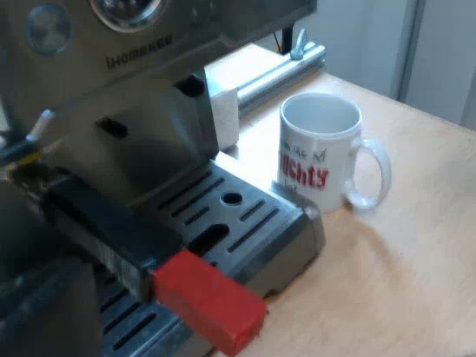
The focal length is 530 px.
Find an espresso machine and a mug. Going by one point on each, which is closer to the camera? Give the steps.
Espresso machine: pixel (130, 47), depth ≈ 24.1 cm
Mug: pixel (318, 150), depth ≈ 48.6 cm
Compare the depths: 24.1 < 48.6
Closer to the camera: espresso machine
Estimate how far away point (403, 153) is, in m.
0.63
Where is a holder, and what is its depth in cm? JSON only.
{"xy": [113, 239], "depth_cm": 22.4}
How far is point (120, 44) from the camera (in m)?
0.24
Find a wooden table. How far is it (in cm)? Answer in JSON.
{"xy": [434, 256], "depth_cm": 50.1}
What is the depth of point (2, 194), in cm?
34.4
